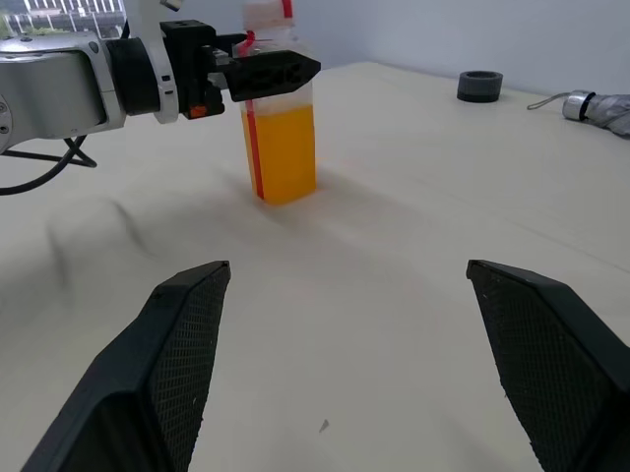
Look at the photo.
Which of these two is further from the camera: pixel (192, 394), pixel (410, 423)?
pixel (410, 423)
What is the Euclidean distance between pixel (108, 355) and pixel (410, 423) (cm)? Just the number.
15.3
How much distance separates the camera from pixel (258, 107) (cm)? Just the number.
31.5
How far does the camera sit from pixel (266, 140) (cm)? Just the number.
33.4
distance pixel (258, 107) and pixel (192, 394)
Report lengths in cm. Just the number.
27.8
